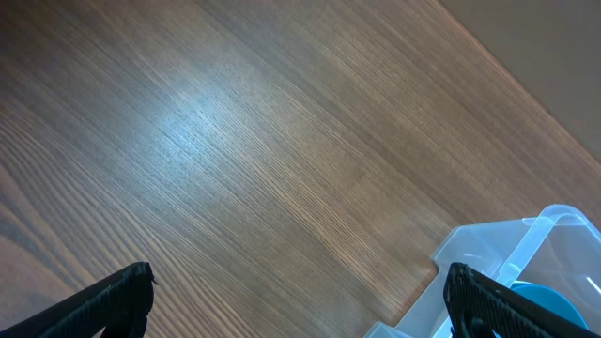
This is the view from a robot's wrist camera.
**Question:** how far do I still have to push forward to be even with the container at (551, 250)
Round it. Reply in plain English.
**Answer:** About 18 cm, forward only.

**Question:** Which side would I find the container at (551, 250) on relative to my fingers, left or right? Reply in plain English.
**Answer:** Right for the container at (551, 250).

